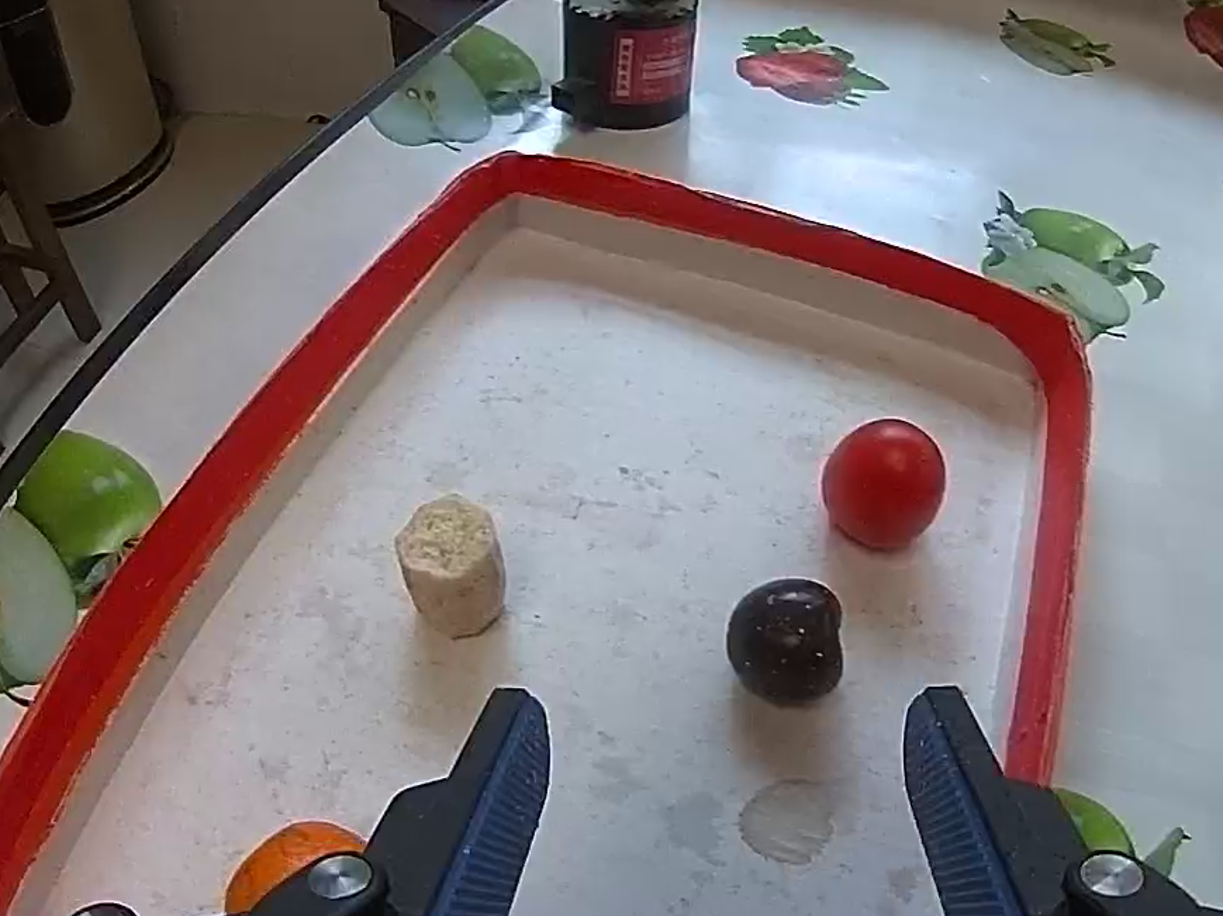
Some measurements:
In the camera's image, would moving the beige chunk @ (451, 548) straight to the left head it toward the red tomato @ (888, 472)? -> no
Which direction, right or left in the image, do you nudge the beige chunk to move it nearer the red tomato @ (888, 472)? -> right
